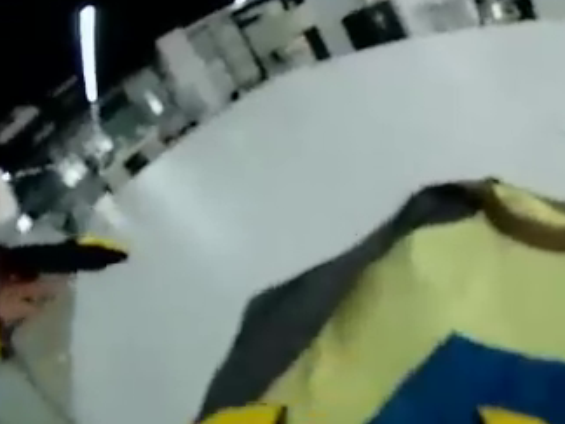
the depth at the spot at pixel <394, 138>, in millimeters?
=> 457 millimeters.
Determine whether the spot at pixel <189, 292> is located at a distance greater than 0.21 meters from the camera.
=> Yes.
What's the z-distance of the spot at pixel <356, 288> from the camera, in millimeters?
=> 262 millimeters.
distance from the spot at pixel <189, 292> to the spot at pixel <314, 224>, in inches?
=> 6.5 inches.
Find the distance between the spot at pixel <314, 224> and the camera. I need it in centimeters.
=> 38.0 centimeters.
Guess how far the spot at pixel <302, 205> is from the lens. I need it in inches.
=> 17.0 inches.
